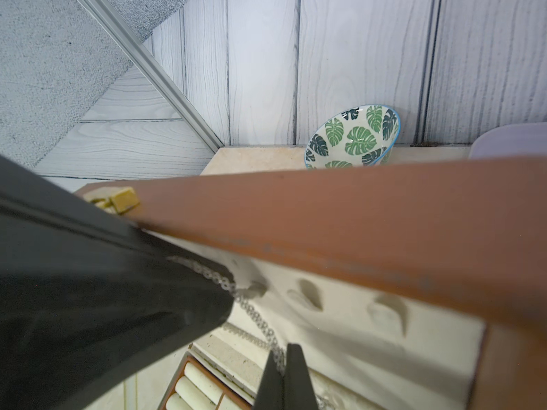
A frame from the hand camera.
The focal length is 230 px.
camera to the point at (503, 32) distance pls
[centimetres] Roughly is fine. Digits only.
21
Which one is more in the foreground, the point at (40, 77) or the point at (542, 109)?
point at (542, 109)
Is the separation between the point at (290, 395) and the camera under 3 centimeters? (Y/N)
N.
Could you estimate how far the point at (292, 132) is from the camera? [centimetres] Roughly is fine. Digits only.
44
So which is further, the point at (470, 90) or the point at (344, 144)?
point at (344, 144)
